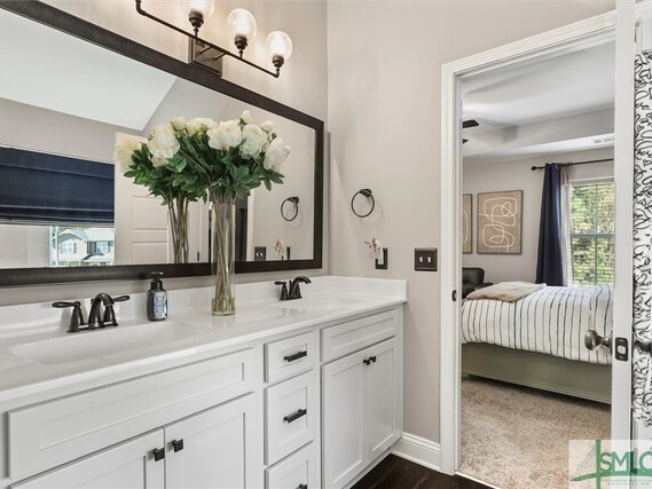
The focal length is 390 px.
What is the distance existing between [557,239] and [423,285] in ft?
13.9

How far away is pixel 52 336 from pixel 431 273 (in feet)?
5.51

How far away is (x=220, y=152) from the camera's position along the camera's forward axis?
4.95 feet

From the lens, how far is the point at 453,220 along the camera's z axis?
201 centimetres

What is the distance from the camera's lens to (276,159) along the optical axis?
62.3 inches

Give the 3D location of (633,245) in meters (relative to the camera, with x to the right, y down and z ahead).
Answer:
(0.86, 0.00, 1.11)

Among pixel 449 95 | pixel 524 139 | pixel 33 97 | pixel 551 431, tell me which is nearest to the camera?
pixel 33 97

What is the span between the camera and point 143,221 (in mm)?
1595

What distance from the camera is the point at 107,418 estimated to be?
3.15ft

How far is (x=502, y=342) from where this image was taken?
3186 mm

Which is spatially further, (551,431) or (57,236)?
(551,431)

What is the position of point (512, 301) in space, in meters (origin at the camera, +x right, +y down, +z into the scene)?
(1.55, 0.48, 3.28)

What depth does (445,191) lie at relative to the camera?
2018 millimetres

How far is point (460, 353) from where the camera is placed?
81.5 inches

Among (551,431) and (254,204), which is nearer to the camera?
(254,204)

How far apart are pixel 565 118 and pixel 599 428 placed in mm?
3506

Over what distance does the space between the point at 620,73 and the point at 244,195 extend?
4.38ft

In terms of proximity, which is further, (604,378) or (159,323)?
(604,378)

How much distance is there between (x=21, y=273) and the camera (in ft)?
4.12

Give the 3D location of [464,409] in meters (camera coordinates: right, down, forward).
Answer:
(0.99, 1.18, 2.83)

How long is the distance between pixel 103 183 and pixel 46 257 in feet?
1.07

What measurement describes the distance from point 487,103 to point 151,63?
137 inches

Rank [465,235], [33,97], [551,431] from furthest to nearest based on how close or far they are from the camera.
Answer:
[465,235] → [551,431] → [33,97]
